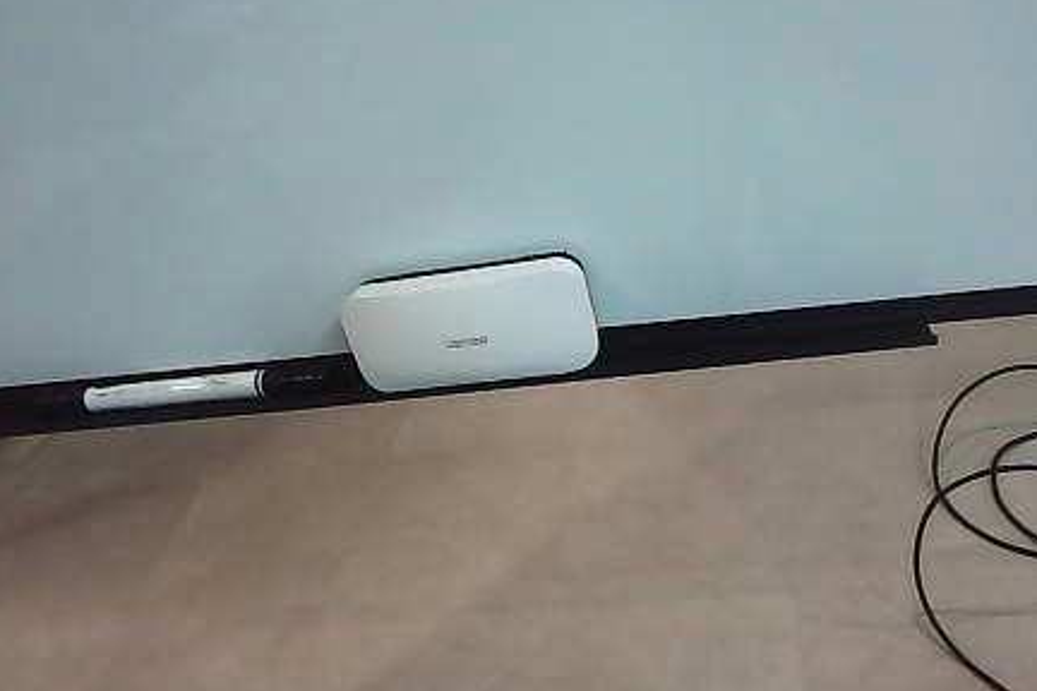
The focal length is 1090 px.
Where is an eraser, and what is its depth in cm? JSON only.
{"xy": [474, 325], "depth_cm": 54.7}
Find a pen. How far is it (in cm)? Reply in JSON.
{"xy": [186, 389], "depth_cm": 60.7}
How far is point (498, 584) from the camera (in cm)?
143.1
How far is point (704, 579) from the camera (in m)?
1.364
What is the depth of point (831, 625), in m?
1.263
